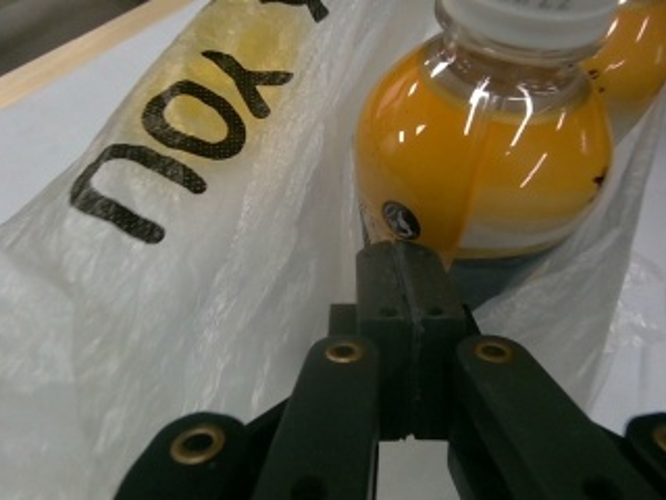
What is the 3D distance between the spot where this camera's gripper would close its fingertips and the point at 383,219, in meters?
0.027

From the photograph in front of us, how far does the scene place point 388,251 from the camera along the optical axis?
106 millimetres

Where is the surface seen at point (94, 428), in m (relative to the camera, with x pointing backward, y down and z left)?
(-0.182, 0.071, 0.095)

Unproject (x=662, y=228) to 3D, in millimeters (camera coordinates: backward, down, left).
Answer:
(-247, -12, -187)

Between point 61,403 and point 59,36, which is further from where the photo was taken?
point 59,36

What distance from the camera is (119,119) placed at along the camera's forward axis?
0.289 metres

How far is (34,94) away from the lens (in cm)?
31.2

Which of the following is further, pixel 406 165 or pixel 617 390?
pixel 617 390

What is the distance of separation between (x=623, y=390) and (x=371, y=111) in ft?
0.578

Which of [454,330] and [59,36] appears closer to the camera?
[454,330]

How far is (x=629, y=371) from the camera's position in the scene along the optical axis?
0.197 metres

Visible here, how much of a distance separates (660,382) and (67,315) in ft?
0.881

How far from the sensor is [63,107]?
30.4 cm

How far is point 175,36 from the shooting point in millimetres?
359

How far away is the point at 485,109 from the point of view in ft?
0.278

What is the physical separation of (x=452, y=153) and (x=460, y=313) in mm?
31

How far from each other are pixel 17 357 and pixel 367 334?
19.1cm

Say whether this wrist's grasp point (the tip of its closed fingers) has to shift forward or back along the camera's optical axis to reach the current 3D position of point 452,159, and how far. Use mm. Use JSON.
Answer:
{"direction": "back", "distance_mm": 25}

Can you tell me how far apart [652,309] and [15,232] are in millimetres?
327

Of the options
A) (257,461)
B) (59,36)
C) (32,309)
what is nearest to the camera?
(257,461)

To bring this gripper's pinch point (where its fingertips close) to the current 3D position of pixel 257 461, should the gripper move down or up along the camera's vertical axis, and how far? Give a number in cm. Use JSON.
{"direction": "down", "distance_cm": 2.2}

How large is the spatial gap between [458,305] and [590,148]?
44 mm

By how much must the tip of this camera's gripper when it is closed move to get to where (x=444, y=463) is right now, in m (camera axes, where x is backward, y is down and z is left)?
(-0.064, 0.078, -0.030)

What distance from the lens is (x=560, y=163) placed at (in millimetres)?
86

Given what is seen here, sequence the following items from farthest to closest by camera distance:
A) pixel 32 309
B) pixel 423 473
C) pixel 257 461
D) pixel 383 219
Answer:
pixel 32 309 > pixel 423 473 > pixel 383 219 > pixel 257 461

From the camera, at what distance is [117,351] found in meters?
0.198

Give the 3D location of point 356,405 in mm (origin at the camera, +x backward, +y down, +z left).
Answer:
(-60, 21, -3)
